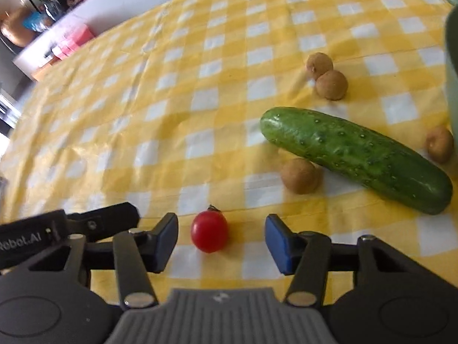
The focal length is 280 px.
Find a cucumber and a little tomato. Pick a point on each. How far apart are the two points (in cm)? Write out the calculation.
Cucumber: pixel (355, 160), depth ≈ 16.2 cm
Little tomato: pixel (209, 231), depth ≈ 19.0 cm
Gap in the image plane ≈ 10.6 cm
Depth gap = 19.0 - 16.2 = 2.8 cm
Total distance = √(gap in the image plane² + depth gap²) = √(10.6² + 2.8²) = 11.0 cm
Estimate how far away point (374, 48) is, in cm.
23.6
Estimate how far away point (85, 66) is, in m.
0.517
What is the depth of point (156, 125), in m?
0.302
